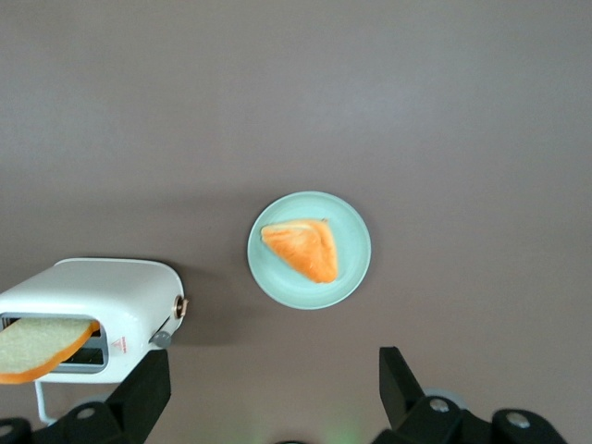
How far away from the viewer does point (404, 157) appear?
1.877 ft

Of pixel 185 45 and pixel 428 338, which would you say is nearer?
pixel 185 45

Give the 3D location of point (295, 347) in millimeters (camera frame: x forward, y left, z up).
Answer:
(647, 8, -226)

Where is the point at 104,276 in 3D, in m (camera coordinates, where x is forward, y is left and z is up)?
(0.538, 0.296, -0.081)

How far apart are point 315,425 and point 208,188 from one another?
493 millimetres

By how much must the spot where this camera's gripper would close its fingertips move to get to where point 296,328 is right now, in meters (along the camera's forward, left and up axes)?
(0.483, -0.003, -0.136)

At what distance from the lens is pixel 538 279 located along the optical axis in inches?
24.19

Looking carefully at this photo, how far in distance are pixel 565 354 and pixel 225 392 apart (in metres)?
0.631

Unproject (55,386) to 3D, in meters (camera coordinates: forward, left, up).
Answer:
(0.664, 0.459, -0.307)

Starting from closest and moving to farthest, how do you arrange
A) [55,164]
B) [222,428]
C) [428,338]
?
[55,164]
[428,338]
[222,428]

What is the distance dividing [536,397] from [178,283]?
2.265 ft

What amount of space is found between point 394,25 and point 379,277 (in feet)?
1.315

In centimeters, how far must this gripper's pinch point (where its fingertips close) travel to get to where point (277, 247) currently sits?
41.8

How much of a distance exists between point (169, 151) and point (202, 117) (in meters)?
0.076

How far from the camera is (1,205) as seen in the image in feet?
1.952

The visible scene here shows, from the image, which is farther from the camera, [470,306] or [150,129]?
[470,306]

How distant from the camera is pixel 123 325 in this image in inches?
18.29

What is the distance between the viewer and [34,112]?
22.15 inches

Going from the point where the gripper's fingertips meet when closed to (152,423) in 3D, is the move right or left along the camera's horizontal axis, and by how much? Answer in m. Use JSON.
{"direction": "left", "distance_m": 0.041}

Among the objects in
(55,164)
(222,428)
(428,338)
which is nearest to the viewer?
(55,164)

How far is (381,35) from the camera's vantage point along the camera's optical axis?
53.4 centimetres

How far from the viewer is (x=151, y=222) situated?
59.9cm

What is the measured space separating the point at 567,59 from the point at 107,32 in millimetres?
701

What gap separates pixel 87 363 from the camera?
0.489m

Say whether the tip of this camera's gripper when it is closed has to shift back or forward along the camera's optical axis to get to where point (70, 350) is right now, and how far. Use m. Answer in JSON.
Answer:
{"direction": "forward", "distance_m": 0.282}

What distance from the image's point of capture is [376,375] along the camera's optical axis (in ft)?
2.154

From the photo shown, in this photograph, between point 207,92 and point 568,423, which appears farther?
point 568,423
